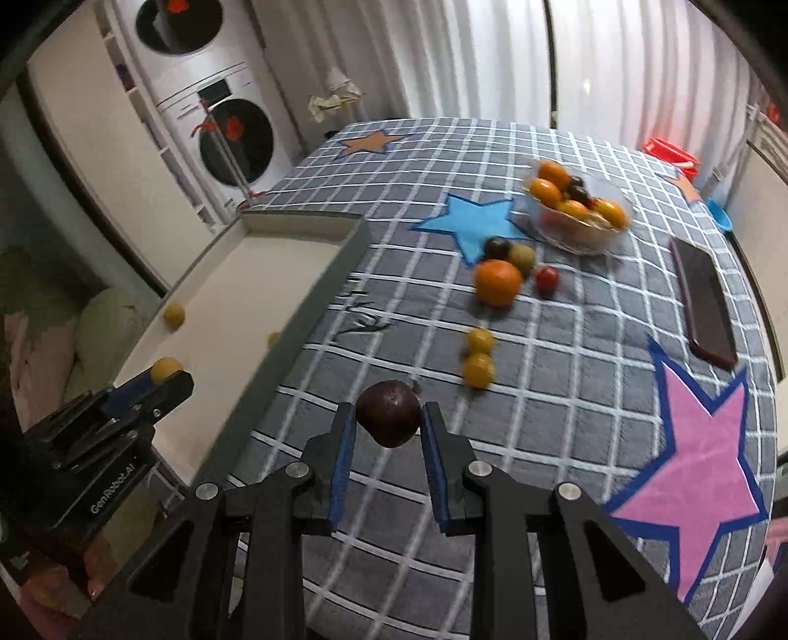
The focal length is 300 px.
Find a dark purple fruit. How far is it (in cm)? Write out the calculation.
Location: (387, 409)
Edges: (368, 388), (412, 435)
Apparent span = √((412 - 368)² + (435 - 388)²) = 64 px
Actual span ≈ 2.7 cm
Distance = focal length × actual span / apparent span = 300 × 2.7 / 64 = 12.7 cm
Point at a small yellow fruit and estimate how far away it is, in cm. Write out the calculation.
Location: (480, 368)
Edges: (479, 353), (479, 389)
Apparent span = 389 - 353 = 36 px
Actual span ≈ 2.4 cm
Distance = focal length × actual span / apparent span = 300 × 2.4 / 36 = 20.0 cm
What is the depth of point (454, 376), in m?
0.211
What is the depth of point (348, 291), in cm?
27.8
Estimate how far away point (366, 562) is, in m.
0.150
